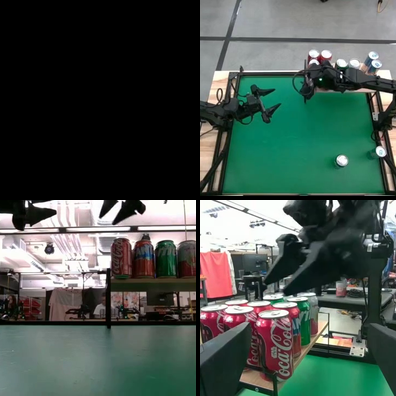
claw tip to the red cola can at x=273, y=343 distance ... 206 mm
